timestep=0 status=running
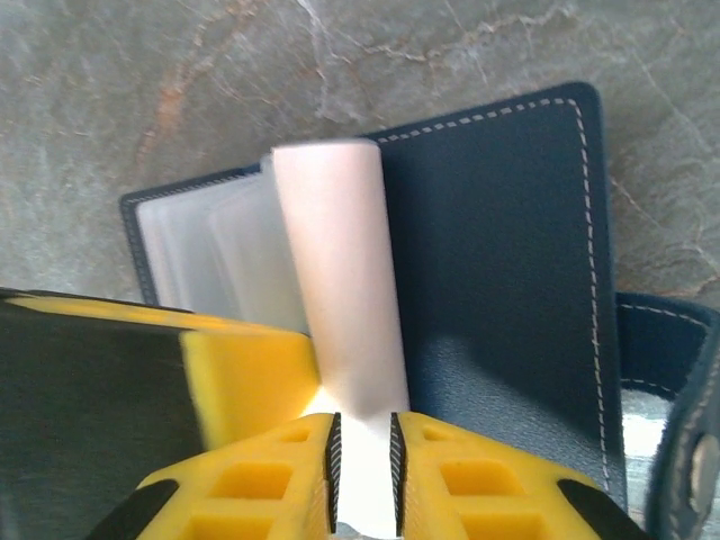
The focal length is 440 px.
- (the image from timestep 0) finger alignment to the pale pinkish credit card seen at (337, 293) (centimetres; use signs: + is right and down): -0.7, -2.2
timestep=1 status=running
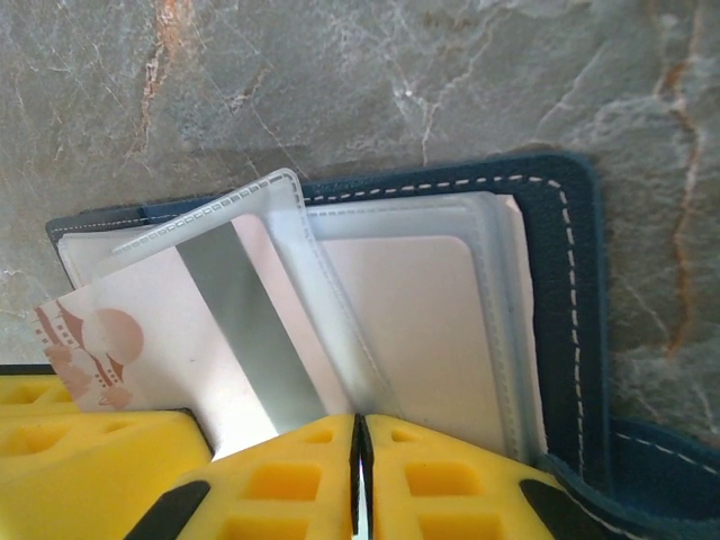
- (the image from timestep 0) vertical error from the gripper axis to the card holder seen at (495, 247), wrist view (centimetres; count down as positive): -3.1
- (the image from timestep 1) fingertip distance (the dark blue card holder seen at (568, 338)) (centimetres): 4.8
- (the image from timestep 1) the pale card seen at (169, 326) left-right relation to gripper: left
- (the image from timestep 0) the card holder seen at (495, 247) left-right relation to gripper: right
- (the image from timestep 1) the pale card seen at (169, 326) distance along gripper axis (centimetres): 1.3
